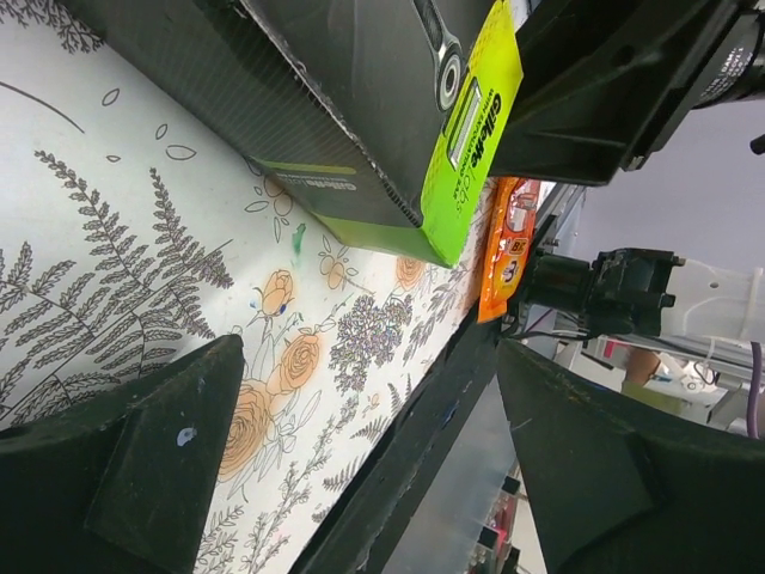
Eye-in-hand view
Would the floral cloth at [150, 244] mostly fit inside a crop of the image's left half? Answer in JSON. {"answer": "yes"}
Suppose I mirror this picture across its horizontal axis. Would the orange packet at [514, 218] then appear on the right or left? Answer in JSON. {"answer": "right"}
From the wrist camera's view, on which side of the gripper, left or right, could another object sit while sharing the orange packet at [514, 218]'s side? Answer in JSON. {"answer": "right"}
